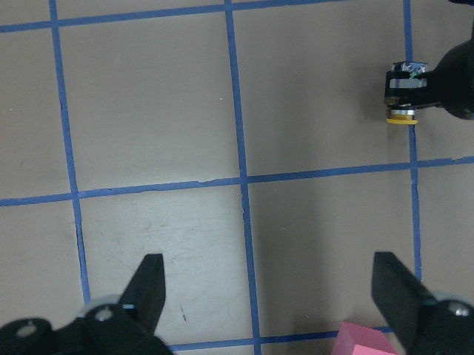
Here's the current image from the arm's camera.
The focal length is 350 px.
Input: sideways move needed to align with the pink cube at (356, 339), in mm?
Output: right by 135
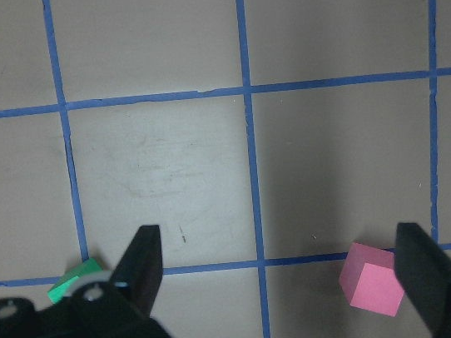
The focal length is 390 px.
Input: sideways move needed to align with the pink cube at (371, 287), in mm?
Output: right by 134
